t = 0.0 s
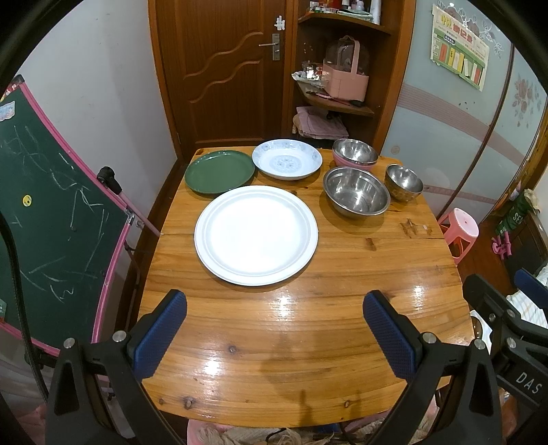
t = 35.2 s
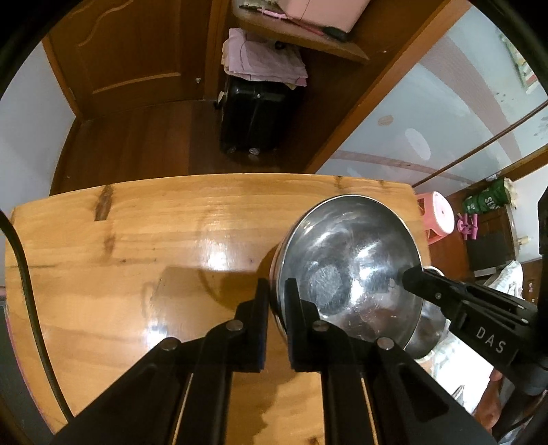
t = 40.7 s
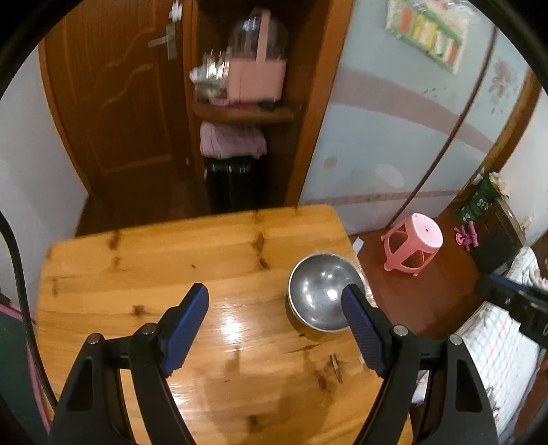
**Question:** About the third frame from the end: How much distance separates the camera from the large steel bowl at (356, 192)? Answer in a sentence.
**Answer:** The range from the camera to the large steel bowl at (356, 192) is 454 millimetres.

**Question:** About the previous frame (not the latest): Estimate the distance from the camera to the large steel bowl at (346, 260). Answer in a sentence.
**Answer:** Looking through the camera, the large steel bowl at (346, 260) is about 153 millimetres away.

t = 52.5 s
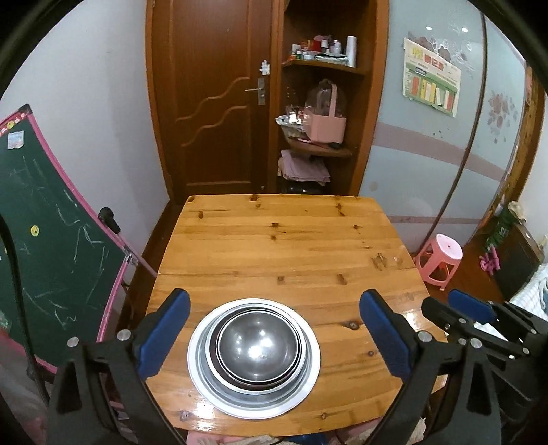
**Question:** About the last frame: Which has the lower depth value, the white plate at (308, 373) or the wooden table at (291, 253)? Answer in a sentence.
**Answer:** Of the two, the white plate at (308, 373) and the wooden table at (291, 253), the one nearest the camera is the white plate.

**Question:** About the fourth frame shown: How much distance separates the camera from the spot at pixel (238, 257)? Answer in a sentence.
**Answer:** The range from the camera to the spot at pixel (238, 257) is 487 millimetres.

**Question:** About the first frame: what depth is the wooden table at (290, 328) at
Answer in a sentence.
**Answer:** The estimated depth of the wooden table at (290, 328) from the camera is 291 millimetres.

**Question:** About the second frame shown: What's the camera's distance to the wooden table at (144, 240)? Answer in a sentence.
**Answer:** The wooden table at (144, 240) has a depth from the camera of 175 millimetres.

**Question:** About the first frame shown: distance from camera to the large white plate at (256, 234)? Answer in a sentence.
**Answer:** The estimated depth of the large white plate at (256, 234) from the camera is 393 millimetres.

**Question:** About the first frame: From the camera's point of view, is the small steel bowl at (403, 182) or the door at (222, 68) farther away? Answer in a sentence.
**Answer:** Of the door at (222, 68) and the small steel bowl at (403, 182), the one with the larger depth is the door.

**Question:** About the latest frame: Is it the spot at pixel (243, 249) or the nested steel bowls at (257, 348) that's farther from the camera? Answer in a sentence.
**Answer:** Comparing the nested steel bowls at (257, 348) and the spot at pixel (243, 249), the more distant object is the spot at pixel (243, 249).

